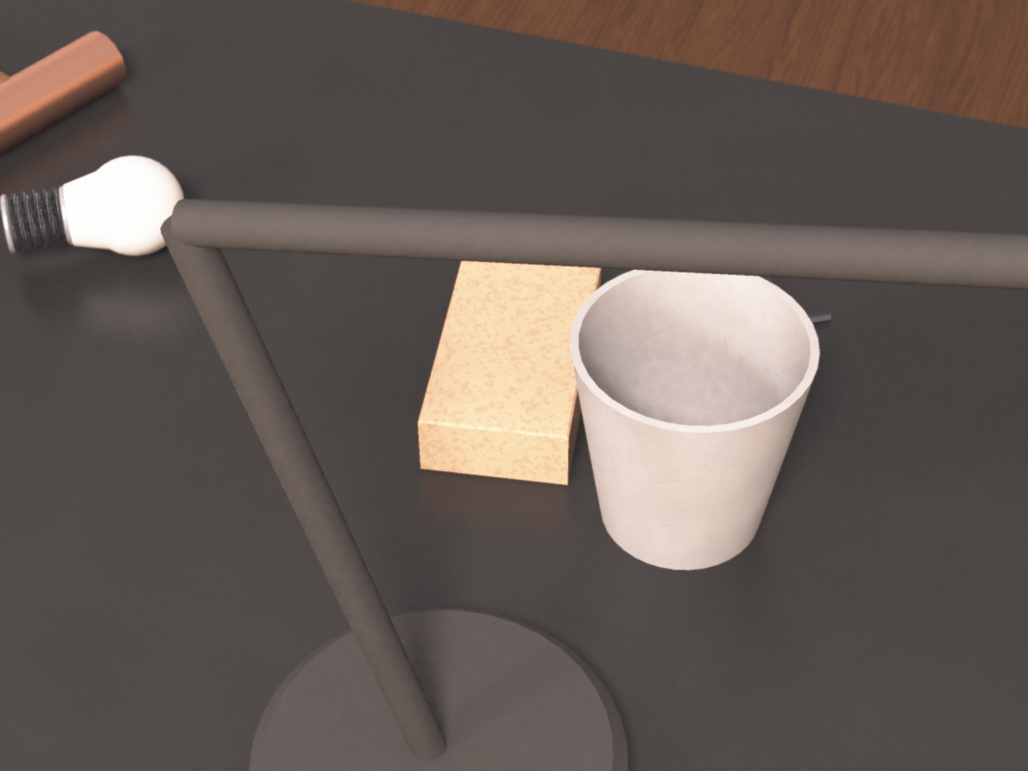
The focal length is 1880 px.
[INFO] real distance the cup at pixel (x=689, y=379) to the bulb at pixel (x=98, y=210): 10 inches
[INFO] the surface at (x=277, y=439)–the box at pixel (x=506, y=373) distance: 8 inches
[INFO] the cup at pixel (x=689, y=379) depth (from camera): 28 inches
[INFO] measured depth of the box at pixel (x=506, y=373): 28 inches
